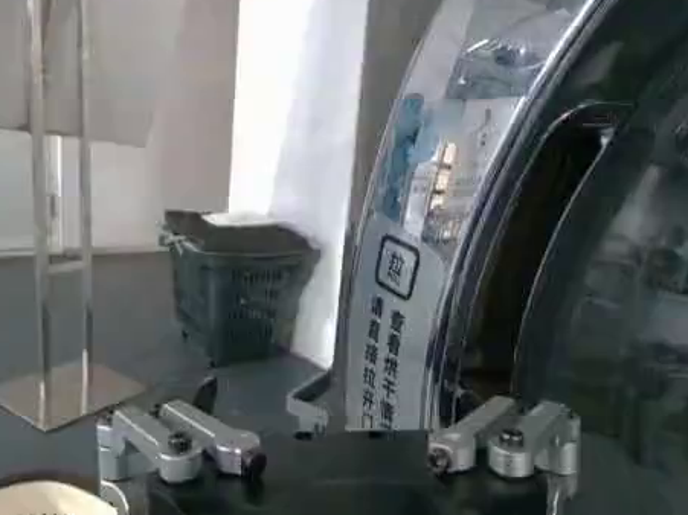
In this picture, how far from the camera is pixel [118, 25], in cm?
Approx. 129.4 cm

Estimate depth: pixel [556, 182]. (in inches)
Approx. 8.6 in

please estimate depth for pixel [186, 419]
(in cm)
Approx. 14.9 cm

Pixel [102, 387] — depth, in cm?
Approx. 121.4 cm

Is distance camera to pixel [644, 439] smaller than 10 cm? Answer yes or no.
No

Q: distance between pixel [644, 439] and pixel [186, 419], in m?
Approx. 0.172 m

